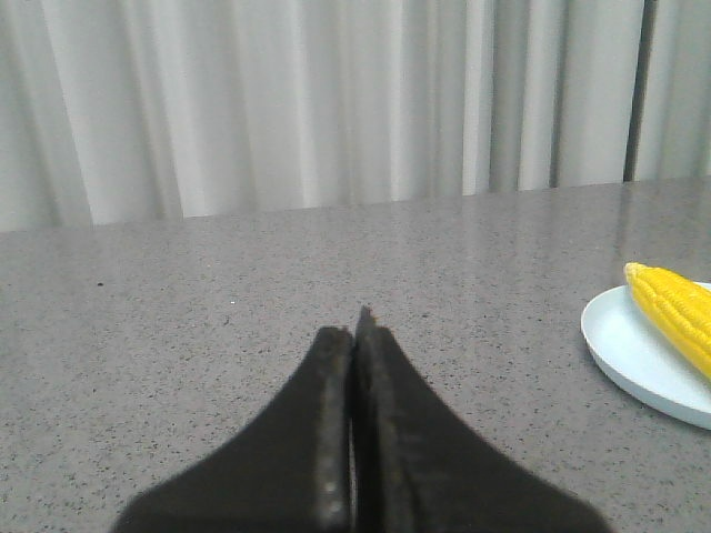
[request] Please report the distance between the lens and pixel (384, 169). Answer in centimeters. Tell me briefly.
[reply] Estimated at 80.5 centimeters.
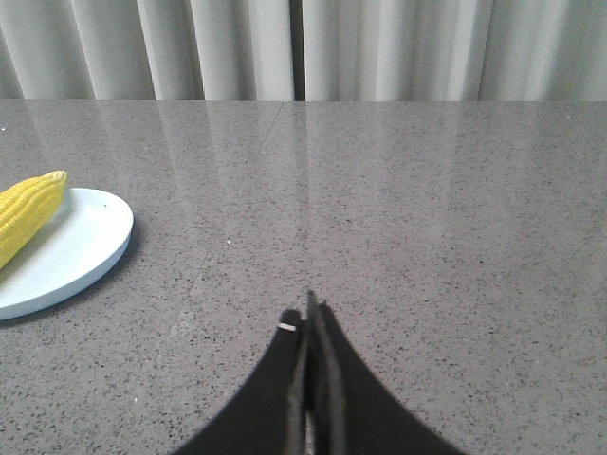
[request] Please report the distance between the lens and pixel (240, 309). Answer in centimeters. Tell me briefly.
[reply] Estimated at 35.6 centimeters.
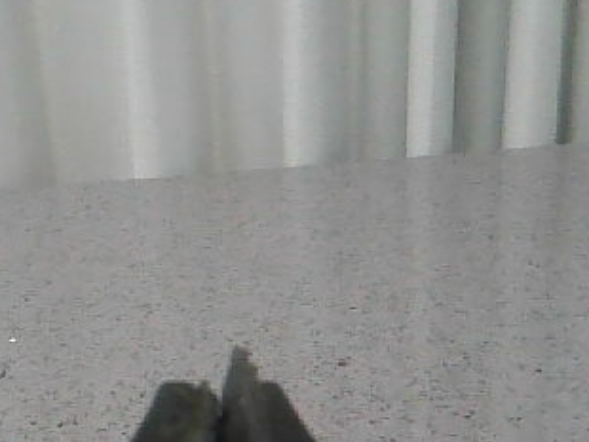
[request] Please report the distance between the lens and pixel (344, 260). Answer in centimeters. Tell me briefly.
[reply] Estimated at 61.7 centimeters.
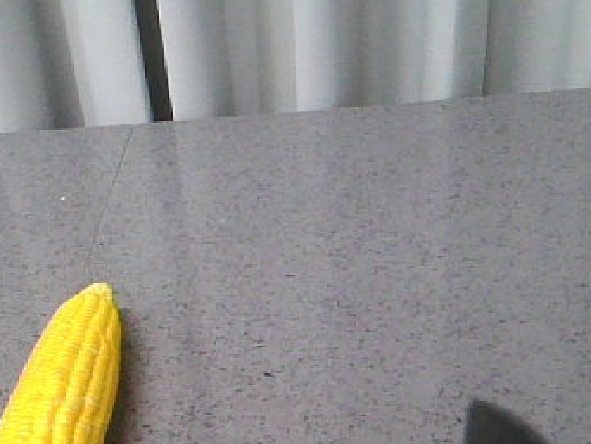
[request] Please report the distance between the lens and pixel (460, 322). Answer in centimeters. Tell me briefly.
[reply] Estimated at 48.5 centimeters.
